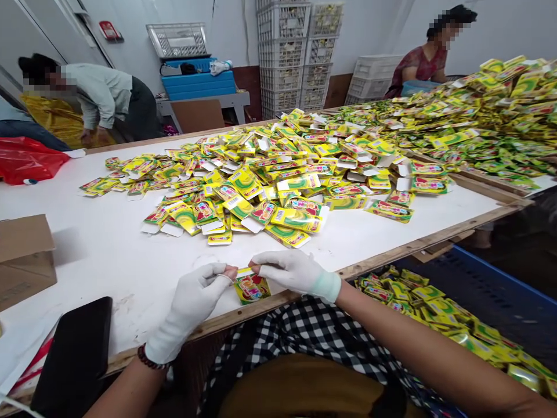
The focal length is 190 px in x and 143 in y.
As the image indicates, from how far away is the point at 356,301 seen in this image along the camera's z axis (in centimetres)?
26.2

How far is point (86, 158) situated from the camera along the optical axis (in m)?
0.817

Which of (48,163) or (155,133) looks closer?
(48,163)

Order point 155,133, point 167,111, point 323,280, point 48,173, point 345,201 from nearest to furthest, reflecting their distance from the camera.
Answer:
point 323,280, point 345,201, point 48,173, point 155,133, point 167,111

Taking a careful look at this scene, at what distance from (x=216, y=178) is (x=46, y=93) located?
2.049 meters

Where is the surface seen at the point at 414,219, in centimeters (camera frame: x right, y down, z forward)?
(35.9, 3.7, 54.4)

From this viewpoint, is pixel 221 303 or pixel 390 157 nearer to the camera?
pixel 221 303

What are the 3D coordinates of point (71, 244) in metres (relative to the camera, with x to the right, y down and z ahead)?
(-0.560, 0.129, 0.434)

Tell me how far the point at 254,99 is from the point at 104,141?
2.192 m

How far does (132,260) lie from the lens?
0.402m

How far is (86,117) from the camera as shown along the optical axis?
1.474 m

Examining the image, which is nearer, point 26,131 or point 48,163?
point 48,163

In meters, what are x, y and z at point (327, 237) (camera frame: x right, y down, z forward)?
(0.114, 0.090, 0.463)

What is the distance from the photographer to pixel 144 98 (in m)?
1.435

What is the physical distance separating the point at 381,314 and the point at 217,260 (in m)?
0.313

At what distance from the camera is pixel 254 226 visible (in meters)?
0.441

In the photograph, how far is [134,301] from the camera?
331 millimetres

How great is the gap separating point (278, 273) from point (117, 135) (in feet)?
9.164

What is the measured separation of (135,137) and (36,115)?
82.6cm

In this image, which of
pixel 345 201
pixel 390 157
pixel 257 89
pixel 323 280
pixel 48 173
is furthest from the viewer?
pixel 257 89

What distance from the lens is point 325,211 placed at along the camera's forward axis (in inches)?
20.14

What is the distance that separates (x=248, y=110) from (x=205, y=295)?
3.485 meters

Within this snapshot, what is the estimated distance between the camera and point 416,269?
959 mm
